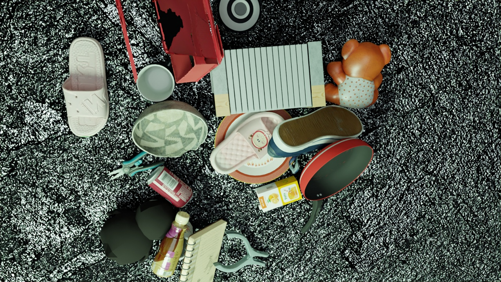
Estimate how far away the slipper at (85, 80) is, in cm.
84.8
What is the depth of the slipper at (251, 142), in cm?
92.3
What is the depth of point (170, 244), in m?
0.865
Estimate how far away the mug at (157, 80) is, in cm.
84.8
